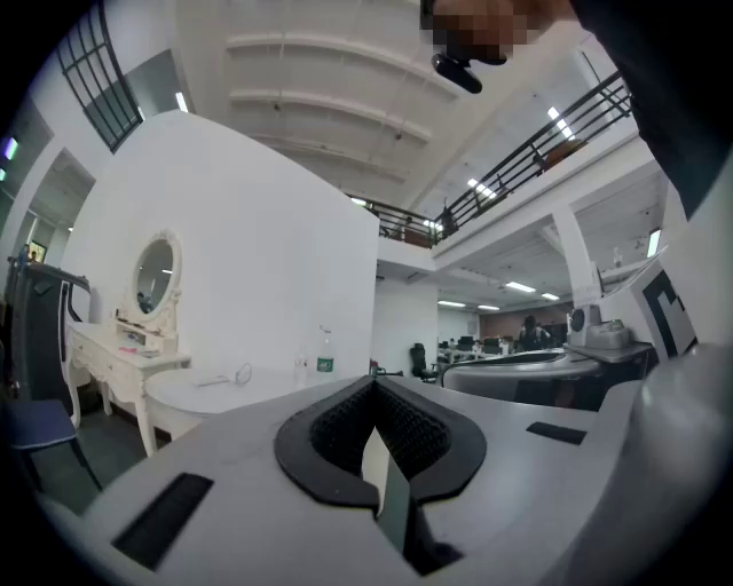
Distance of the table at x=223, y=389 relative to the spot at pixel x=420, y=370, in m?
approximately 4.078 m
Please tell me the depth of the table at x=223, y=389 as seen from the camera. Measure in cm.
approximately 55.3 cm
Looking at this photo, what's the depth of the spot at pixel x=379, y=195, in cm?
approximately 555.6 cm
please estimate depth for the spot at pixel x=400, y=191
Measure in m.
approximately 5.300 m
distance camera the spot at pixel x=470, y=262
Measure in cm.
approximately 284.6 cm
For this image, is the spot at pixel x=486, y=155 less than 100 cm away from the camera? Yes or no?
no
